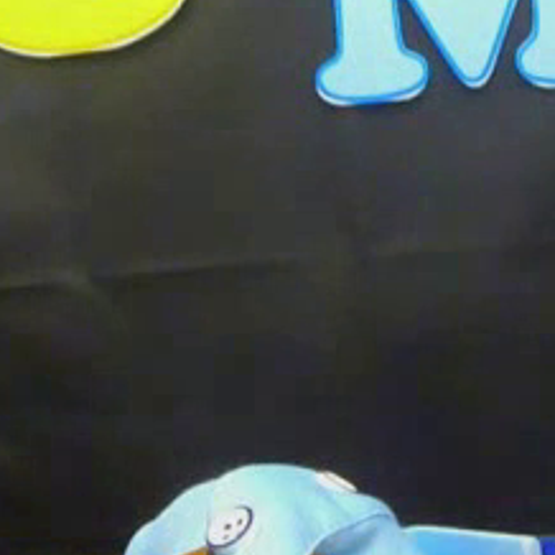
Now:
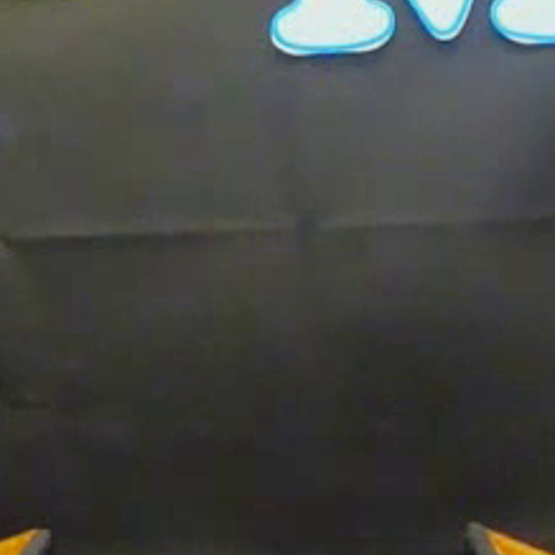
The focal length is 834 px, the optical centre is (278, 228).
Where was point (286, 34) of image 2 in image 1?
[330, 86]
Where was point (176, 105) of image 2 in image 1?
[238, 154]
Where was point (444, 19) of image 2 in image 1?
[474, 68]
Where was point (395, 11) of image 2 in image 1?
[429, 62]
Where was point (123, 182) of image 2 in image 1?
[197, 223]
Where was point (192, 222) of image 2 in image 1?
[261, 255]
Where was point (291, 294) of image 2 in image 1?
[352, 310]
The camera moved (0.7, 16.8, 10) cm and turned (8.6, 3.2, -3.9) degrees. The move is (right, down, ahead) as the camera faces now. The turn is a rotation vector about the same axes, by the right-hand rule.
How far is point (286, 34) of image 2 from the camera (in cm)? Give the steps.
Match in image 1: (330, 86)
Lens distortion: too large to triangulate
Depth by eye ≈ 75.3 cm
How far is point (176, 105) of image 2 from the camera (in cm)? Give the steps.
Match in image 1: (238, 154)
Lens distortion: too large to triangulate
Depth by eye ≈ 76.8 cm
